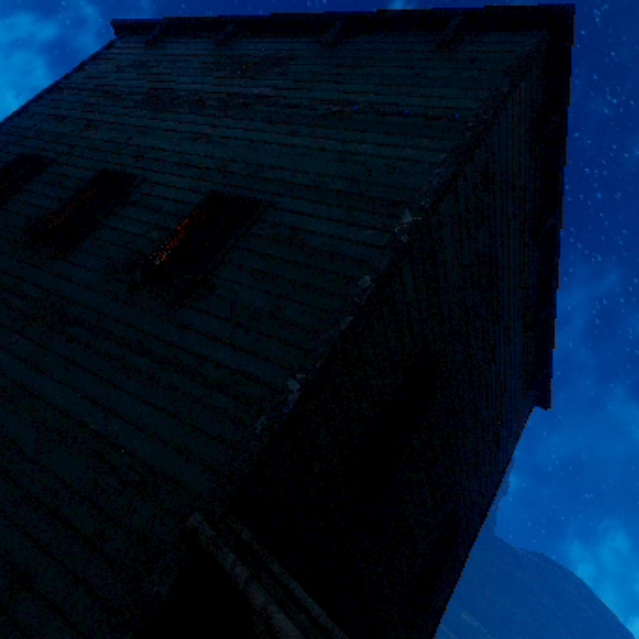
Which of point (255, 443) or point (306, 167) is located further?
point (306, 167)

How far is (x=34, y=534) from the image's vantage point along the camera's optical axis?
170 inches

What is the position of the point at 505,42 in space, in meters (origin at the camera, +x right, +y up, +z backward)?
(2.28, 3.45, -7.51)

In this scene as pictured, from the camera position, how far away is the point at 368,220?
231 inches

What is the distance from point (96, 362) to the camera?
5366 millimetres

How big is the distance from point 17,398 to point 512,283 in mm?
7008

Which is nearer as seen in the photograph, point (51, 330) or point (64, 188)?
point (51, 330)

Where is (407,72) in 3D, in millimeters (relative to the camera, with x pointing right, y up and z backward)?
(1114, 3155, -7580)

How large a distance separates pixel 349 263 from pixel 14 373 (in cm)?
335

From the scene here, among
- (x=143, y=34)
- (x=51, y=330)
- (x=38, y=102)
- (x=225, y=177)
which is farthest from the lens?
(x=143, y=34)

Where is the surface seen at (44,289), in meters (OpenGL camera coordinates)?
(-3.02, 0.33, -6.27)

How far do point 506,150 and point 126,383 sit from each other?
5.22m

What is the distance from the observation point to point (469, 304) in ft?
25.4

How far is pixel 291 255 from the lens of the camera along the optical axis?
5754 millimetres

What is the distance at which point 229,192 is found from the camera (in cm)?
671

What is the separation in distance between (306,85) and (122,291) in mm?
4005

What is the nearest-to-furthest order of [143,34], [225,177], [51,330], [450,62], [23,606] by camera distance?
[23,606] < [51,330] < [225,177] < [450,62] < [143,34]

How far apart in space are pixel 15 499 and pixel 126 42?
9.42 m

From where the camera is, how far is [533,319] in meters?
11.0

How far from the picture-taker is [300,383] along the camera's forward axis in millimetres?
4725

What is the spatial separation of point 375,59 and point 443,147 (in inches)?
96.8

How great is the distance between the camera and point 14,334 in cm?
589
